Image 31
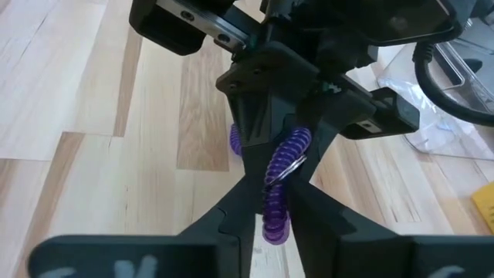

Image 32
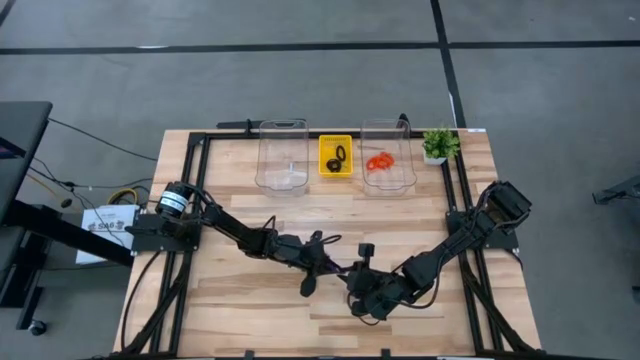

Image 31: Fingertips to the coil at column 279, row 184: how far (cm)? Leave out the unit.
0.3
